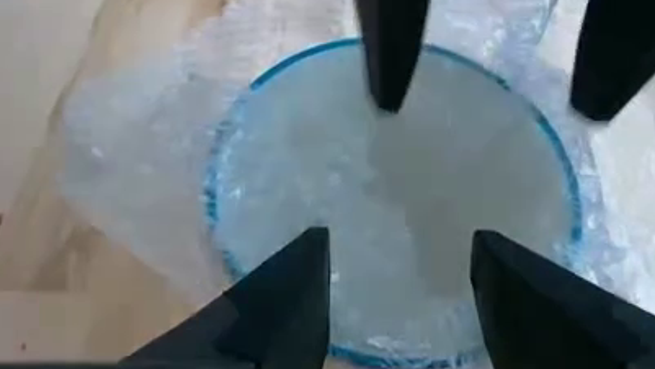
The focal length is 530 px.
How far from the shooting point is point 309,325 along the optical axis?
8.0 cm

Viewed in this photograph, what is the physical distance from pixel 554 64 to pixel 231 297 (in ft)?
0.82

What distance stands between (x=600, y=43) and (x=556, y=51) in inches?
7.41

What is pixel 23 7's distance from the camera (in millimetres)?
267

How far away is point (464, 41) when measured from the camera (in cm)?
27.3

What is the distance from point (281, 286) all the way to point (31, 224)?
169mm

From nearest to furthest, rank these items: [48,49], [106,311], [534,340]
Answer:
1. [534,340]
2. [106,311]
3. [48,49]

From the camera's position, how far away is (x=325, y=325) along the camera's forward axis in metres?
0.10

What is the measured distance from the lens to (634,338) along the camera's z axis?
0.06 meters

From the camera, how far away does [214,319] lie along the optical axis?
68 millimetres

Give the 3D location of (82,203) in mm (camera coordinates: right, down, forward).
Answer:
(-97, 7, 215)

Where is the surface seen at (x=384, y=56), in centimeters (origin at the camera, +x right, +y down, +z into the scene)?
(1.0, -2.3, 9.2)

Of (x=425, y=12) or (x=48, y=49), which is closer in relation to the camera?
(x=425, y=12)

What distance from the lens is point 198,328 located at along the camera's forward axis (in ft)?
0.21

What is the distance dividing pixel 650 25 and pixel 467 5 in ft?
0.68

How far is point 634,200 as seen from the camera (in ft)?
0.76

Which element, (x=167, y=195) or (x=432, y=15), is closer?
(x=167, y=195)

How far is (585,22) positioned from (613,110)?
0.066 feet

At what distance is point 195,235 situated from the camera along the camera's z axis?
210 mm

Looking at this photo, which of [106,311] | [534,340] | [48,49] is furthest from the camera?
[48,49]

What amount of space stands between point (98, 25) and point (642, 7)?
0.805 feet

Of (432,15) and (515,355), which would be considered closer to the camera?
(515,355)

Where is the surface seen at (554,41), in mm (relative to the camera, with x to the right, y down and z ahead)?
(125, -78, 279)
